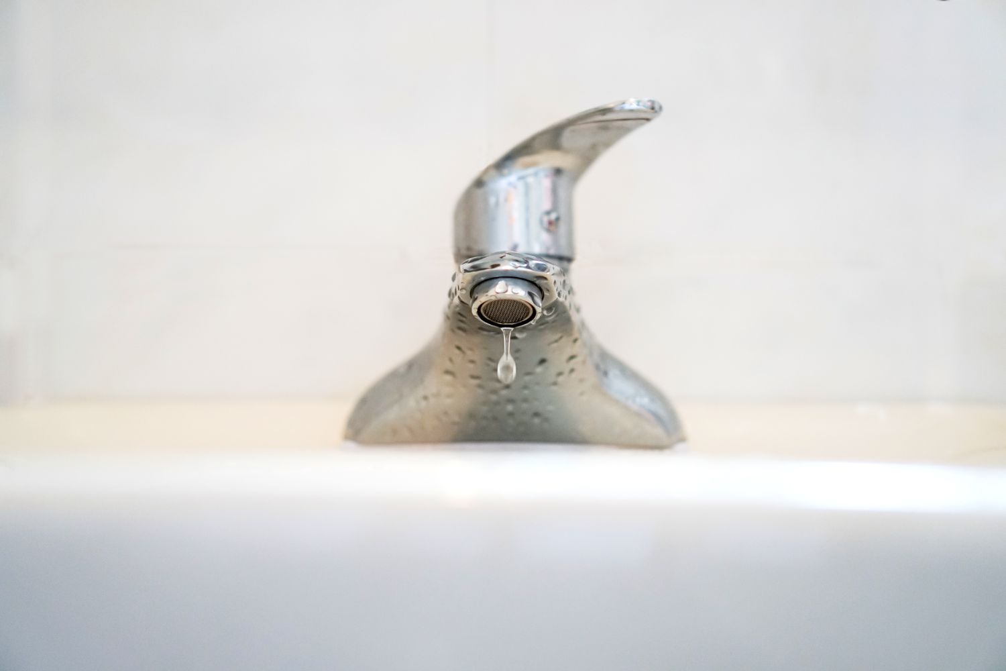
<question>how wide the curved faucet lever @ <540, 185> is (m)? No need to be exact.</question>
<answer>About 0.05 m.</answer>
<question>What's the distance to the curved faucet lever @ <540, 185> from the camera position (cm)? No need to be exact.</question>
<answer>Its depth is about 33 cm.</answer>
